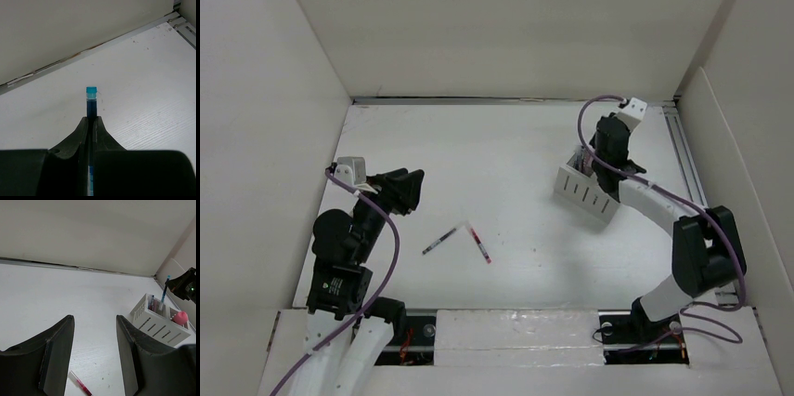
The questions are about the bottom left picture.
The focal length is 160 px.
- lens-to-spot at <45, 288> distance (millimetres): 610
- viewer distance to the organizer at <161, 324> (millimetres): 549
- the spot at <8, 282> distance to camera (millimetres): 566
